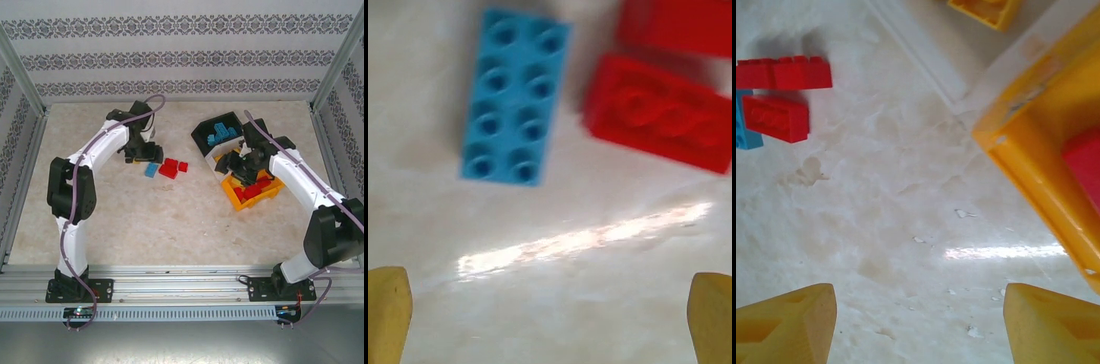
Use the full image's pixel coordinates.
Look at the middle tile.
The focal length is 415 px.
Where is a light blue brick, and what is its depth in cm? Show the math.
Location: (516, 94)
Opposite edges: (501, 183), (528, 12)
Apparent span = sqrt((528 - 501)^2 + (183 - 12)^2) = 173 px
Real span: about 6.4 cm
Depth = focal length * real span / apparent span = 415 * 6.4 / 173 = 15.4 cm
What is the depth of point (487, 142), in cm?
15.3
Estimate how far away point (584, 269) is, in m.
0.202
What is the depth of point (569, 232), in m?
0.194
